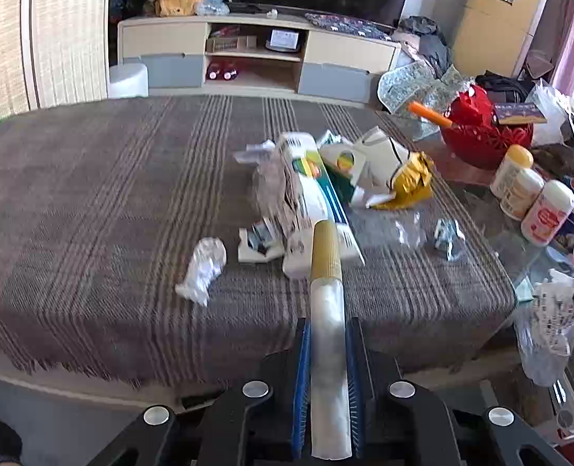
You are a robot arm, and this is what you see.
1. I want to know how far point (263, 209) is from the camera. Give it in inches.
14.3 inches
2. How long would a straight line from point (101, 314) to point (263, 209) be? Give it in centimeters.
20.6 centimeters
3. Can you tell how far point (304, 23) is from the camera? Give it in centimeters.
137.3 centimeters
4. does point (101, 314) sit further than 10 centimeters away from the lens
yes
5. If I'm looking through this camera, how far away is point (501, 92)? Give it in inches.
53.5 inches
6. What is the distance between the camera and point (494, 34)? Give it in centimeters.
135.2 centimeters
